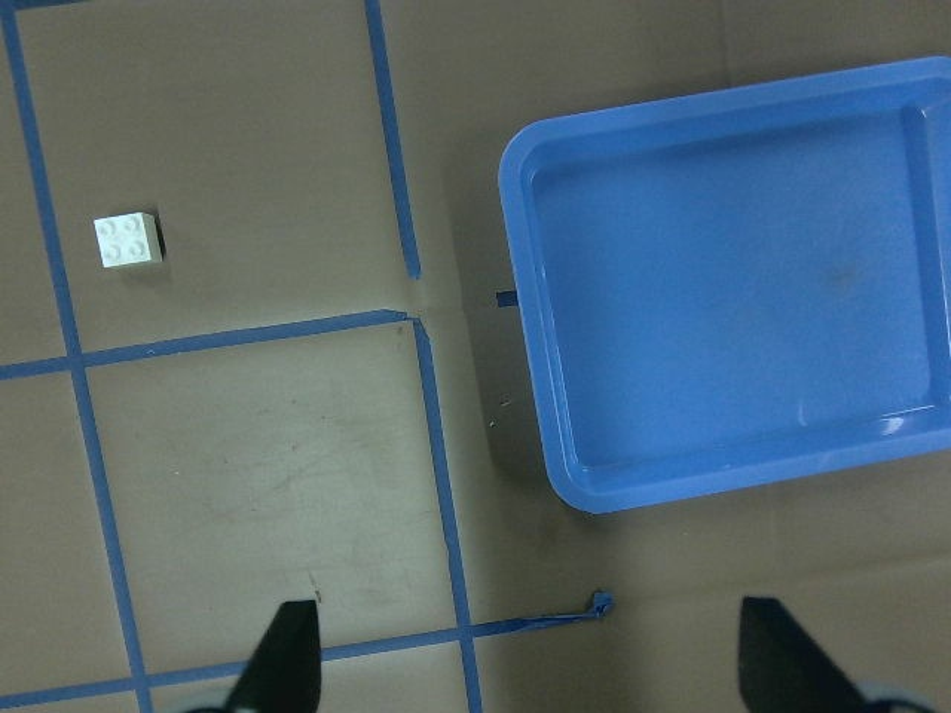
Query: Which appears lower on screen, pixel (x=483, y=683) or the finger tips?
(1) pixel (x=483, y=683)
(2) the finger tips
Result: (1)
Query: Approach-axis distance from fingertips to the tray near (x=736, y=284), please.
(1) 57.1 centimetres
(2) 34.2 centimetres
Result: (2)
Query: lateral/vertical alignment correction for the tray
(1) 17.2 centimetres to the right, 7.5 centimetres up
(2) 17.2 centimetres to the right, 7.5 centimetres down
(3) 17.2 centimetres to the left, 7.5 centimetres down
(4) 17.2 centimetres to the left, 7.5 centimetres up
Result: (1)
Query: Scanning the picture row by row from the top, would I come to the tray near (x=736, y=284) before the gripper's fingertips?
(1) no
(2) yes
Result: (2)
